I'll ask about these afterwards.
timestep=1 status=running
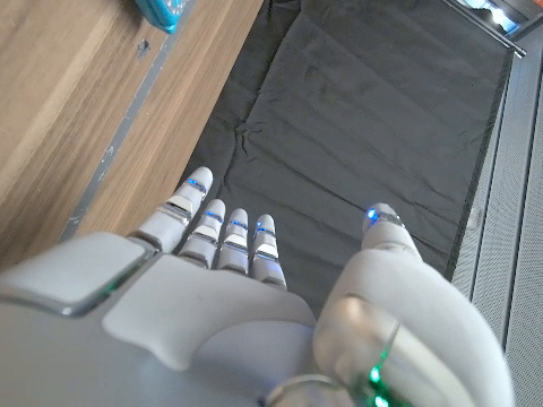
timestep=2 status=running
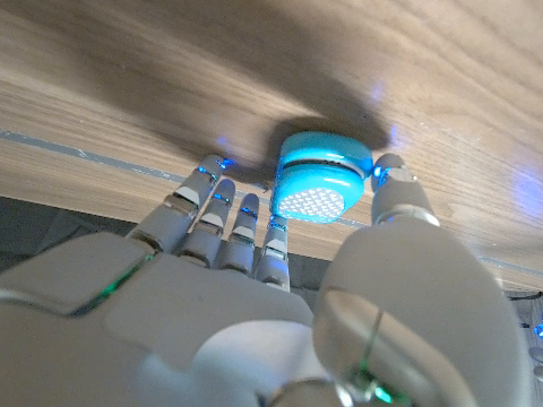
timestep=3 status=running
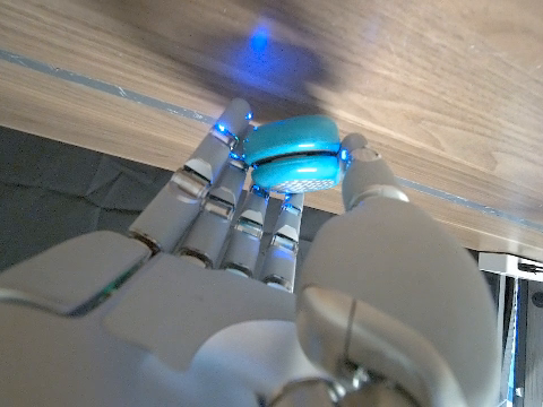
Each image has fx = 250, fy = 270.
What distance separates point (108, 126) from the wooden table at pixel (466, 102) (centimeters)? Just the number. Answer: 34.9
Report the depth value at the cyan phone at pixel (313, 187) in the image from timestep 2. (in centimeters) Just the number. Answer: 11.6
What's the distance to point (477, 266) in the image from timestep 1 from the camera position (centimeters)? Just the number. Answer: 141.7
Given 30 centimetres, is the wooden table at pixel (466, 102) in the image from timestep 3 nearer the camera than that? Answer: yes
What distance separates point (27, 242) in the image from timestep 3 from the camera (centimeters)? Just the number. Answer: 50.1
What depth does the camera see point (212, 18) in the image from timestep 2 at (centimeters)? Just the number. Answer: 9.0
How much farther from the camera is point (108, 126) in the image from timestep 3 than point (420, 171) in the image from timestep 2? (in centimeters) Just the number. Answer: 14.6
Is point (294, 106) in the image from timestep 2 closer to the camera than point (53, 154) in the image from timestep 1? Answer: yes
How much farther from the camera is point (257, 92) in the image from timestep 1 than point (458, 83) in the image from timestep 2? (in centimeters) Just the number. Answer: 57.1
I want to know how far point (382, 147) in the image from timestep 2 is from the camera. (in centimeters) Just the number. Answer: 14.4
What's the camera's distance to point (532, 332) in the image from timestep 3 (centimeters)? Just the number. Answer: 142.2
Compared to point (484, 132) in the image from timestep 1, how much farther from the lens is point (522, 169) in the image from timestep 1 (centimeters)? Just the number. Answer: 52.0
